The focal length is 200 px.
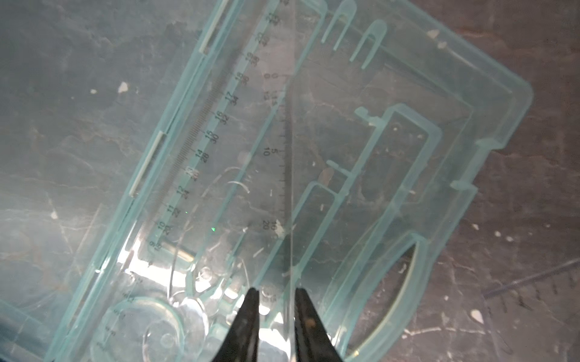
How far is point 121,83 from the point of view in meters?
0.11

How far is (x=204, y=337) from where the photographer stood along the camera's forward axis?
119 millimetres

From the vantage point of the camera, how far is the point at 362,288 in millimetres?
117

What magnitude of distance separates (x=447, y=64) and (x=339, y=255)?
113mm

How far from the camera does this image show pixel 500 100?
110 millimetres

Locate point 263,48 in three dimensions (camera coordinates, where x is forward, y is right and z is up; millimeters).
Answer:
(107, -8, 65)

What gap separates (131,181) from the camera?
0.11 metres

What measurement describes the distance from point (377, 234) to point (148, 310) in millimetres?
138

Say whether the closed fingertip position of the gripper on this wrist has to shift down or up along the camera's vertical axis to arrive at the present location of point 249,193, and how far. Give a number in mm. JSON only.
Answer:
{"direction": "up", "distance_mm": 44}

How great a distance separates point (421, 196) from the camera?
11.3cm

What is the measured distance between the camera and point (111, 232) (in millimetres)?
114

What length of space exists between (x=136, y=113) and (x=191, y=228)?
0.07 meters

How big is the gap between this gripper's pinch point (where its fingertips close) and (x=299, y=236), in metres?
0.03

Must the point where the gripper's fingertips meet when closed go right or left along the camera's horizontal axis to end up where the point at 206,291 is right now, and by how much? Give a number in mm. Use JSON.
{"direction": "left", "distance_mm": 42}

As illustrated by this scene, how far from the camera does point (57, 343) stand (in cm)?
11.9

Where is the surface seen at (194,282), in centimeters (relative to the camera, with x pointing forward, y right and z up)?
(11.6, -4.8, -5.4)

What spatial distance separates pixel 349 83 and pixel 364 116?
0.02 meters

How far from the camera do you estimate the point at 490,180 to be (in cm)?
11.3

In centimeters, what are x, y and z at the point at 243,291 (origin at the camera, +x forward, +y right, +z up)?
(11.7, -2.0, -5.9)

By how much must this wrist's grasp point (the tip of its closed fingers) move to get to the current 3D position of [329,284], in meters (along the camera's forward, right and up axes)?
(0.022, 0.028, -0.005)

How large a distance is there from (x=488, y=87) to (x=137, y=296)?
22.3 centimetres

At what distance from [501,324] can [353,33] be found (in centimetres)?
17.7
